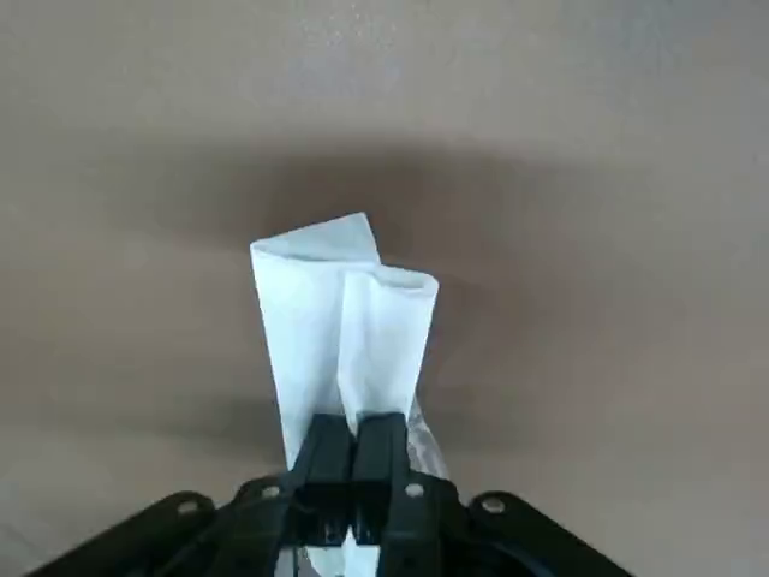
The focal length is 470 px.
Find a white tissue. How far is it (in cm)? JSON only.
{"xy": [345, 317], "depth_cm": 14.9}
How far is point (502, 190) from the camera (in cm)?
14.4
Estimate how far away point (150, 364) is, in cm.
16.8
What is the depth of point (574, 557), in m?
0.08
